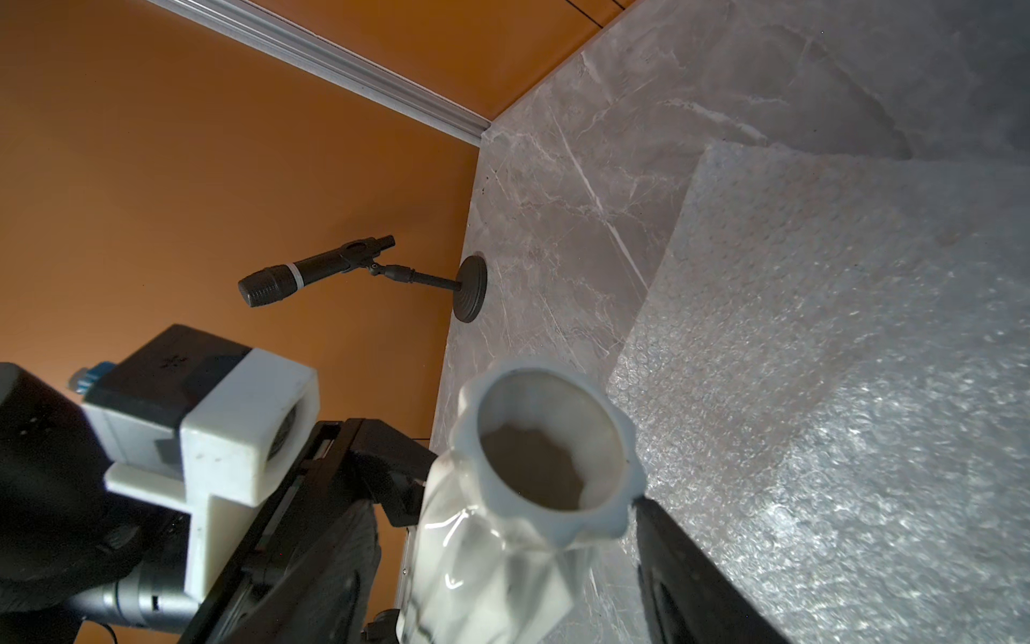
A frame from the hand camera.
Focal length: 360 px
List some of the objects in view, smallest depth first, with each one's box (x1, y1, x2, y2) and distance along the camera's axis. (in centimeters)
1. bubble wrap sheet: [547, 144, 1030, 643]; 20.9 cm
2. black microphone: [238, 236, 395, 308]; 46.1 cm
3. black microphone stand: [238, 236, 488, 323]; 54.2 cm

